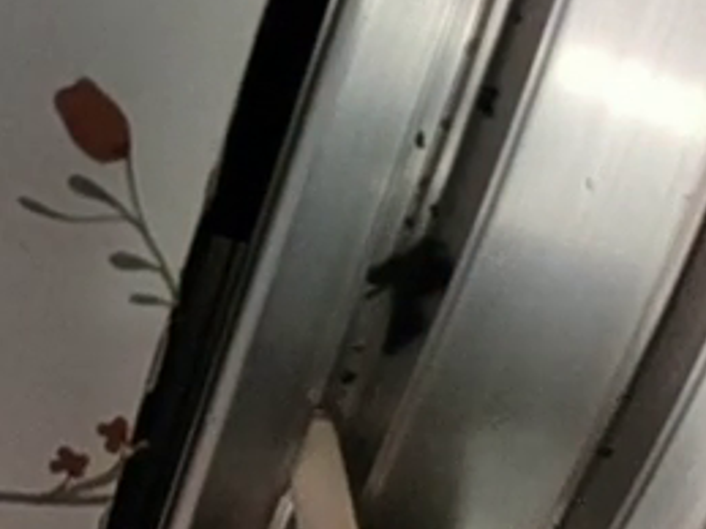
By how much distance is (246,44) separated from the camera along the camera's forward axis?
3.28 inches

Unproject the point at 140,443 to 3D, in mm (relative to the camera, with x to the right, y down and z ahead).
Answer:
(-23, 20, 98)

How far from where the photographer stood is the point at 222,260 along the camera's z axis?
0.091m

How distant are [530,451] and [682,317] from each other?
0.071ft

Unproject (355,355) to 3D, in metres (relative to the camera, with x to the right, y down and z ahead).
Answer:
(0.000, 0.010, 0.097)

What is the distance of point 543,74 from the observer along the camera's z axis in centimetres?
8.5

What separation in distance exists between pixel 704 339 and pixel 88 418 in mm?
66

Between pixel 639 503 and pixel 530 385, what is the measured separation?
0.022 m

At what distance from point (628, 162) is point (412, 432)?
35 millimetres

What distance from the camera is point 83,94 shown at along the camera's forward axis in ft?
0.274

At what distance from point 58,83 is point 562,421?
2.45 inches

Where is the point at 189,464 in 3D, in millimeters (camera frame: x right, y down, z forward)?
(-17, 22, 98)

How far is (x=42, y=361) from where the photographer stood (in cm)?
9.3

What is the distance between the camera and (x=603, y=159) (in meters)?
0.088

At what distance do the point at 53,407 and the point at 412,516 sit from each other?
0.133ft

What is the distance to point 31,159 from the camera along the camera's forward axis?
86mm

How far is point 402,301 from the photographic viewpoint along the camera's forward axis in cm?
9.4

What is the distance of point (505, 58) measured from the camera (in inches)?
3.33
